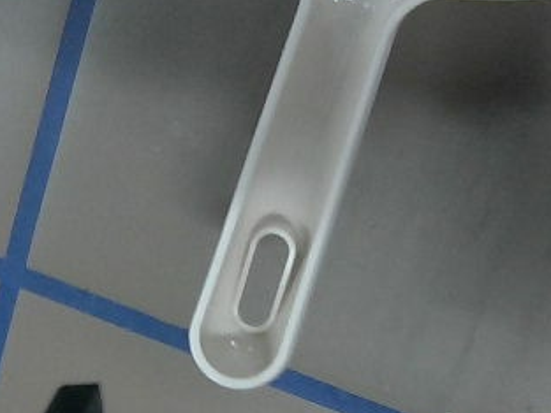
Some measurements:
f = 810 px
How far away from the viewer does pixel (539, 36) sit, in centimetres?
The camera is 30.4 cm from pixel (539, 36).

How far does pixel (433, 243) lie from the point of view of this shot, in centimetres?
Estimated at 31.5 cm.

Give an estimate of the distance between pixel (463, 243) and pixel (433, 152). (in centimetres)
Approximately 3.7 cm.

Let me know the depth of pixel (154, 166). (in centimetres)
I'd say 33.2 cm.

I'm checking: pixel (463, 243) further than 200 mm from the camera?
Yep

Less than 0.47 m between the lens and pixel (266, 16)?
Yep

